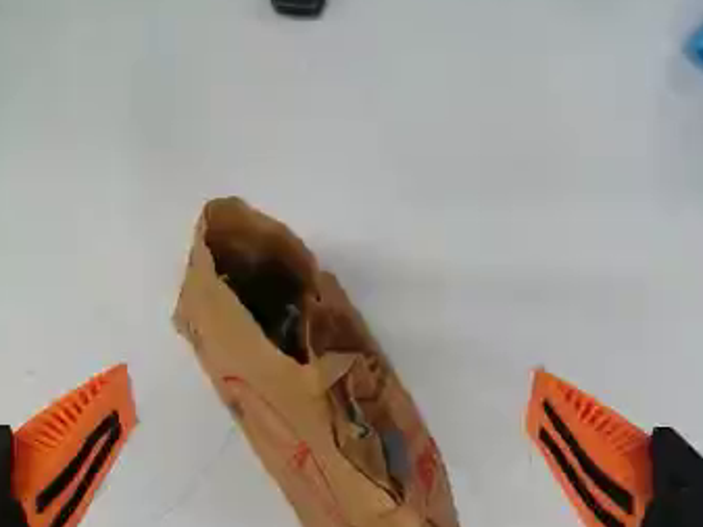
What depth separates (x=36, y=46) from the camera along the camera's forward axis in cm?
62.9

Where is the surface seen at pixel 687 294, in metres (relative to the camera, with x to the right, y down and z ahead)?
(0.431, 0.042, 0.657)

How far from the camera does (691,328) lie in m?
0.66

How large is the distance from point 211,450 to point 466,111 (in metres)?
0.54

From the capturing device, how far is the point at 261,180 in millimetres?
637

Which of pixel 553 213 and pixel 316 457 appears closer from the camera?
pixel 316 457

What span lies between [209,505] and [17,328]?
1.103 feet

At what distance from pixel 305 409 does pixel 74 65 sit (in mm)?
568

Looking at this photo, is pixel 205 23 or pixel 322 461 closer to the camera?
pixel 322 461

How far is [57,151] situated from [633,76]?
747 millimetres

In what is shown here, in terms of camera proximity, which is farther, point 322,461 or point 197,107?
point 197,107

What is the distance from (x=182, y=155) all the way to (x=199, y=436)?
0.36 metres

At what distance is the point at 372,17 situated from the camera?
2.126 ft

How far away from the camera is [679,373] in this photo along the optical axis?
25.73 inches

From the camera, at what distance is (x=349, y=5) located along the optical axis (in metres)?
0.65

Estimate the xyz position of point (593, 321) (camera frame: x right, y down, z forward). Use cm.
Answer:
(30.9, 7.6, 65.0)

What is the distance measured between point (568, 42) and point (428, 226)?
0.30 metres

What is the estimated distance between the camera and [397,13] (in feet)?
2.13

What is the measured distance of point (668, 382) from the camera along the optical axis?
0.65 meters

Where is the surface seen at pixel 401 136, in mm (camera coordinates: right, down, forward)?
(63, -162, 646)

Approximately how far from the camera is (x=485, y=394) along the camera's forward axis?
0.64 meters
